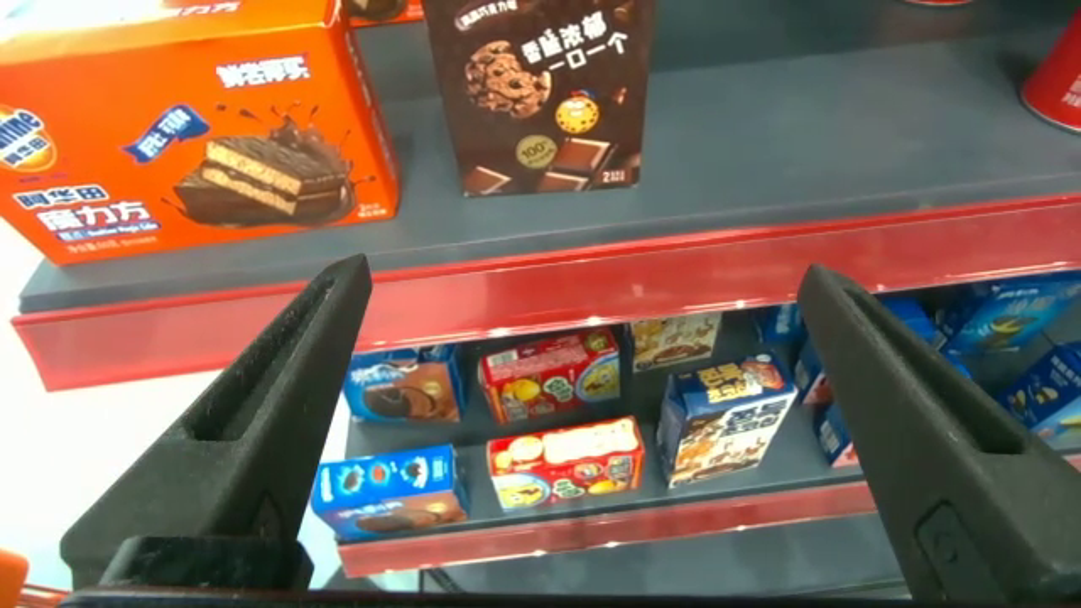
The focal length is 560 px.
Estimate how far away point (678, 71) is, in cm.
32.1
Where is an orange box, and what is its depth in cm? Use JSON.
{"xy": [193, 132], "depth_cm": 21.0}
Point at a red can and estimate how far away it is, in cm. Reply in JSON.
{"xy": [1053, 86], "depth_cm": 28.2}
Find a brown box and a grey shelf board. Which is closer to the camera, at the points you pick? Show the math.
Brown box: at (543, 59), depth ≈ 20.5 cm
Grey shelf board: at (838, 112), depth ≈ 29.4 cm
Compare the depths: 20.5 < 29.4
Closer to the camera: brown box
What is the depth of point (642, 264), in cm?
24.5
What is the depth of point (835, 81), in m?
0.312
